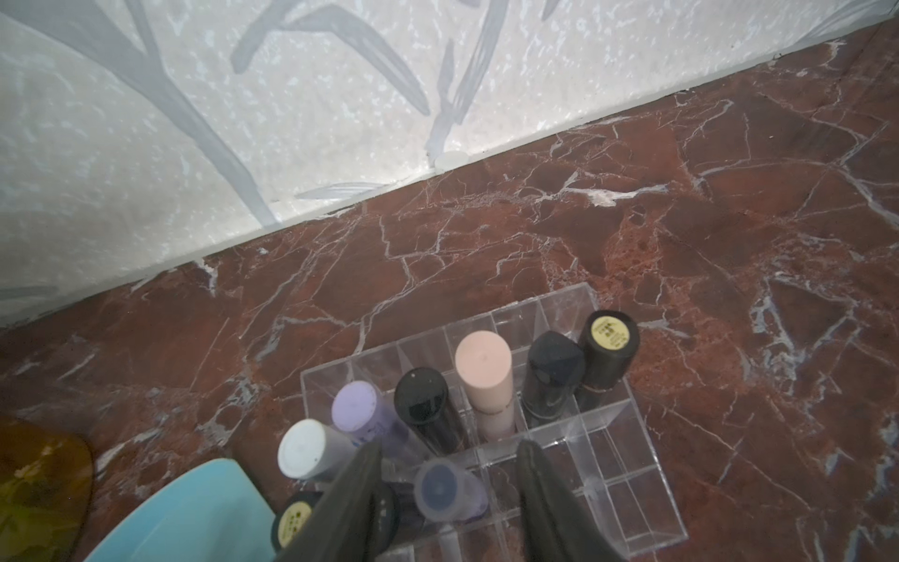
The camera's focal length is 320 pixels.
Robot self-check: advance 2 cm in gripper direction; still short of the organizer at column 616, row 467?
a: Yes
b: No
a
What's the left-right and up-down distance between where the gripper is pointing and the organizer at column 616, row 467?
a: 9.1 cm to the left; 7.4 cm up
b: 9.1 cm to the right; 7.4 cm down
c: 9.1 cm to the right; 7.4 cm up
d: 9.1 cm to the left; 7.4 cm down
b
